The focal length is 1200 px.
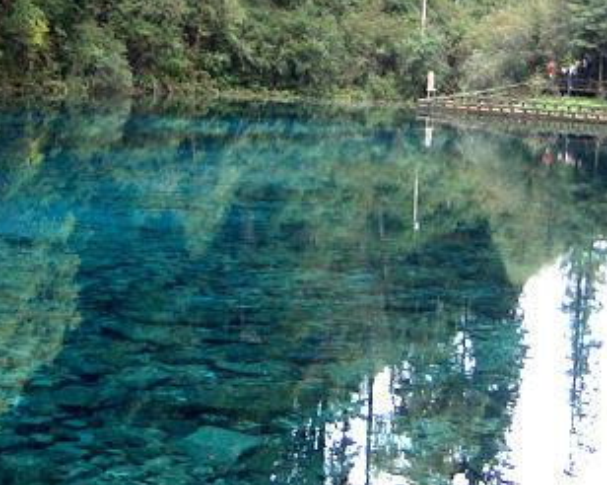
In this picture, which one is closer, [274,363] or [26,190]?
[274,363]

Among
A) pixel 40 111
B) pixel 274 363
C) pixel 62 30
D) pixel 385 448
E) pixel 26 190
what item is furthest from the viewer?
pixel 62 30

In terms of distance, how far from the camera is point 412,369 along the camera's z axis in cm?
1077

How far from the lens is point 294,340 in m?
11.5

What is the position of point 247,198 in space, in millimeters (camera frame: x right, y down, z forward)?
(-985, -789, 21408)

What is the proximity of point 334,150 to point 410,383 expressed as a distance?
22.3 meters

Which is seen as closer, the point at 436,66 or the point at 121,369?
the point at 121,369

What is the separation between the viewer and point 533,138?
4430cm

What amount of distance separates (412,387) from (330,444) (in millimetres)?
1744

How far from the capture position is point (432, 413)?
9.66m

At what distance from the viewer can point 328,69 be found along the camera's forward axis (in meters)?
61.8

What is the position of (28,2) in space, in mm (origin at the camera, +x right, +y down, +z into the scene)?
(-9791, -8543, 43137)

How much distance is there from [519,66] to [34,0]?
91.7 ft

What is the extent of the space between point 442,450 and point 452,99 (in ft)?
166

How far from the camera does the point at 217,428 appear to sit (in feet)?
29.2

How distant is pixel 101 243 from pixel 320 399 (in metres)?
7.29

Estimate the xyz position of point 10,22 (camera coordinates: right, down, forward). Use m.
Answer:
(-10.43, -7.85, 43.28)

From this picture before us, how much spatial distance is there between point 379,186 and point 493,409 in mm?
14950

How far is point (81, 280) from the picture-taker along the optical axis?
13.9 meters

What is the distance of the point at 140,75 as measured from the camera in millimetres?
52795

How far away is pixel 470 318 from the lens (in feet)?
43.0

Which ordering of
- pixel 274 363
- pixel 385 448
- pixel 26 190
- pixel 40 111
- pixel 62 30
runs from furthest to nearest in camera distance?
1. pixel 62 30
2. pixel 40 111
3. pixel 26 190
4. pixel 274 363
5. pixel 385 448
